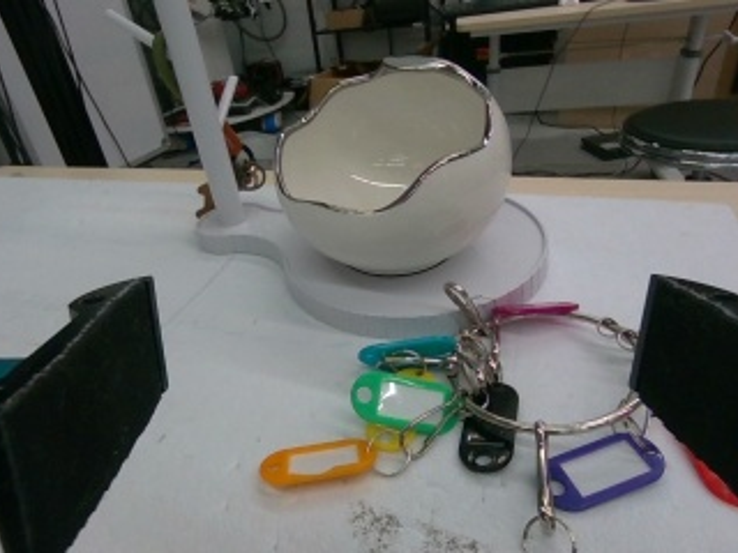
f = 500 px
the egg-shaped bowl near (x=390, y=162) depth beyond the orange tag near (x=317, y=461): 12.8 centimeters
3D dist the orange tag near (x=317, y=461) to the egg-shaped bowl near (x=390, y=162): 20.2 centimeters
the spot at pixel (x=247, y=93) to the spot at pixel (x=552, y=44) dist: 169.5 centimeters
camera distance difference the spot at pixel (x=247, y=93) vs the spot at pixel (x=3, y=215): 243.9 centimeters
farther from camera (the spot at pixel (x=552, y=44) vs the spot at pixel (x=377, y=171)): The spot at pixel (x=552, y=44)
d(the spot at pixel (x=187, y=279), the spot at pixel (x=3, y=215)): 29.1 centimeters
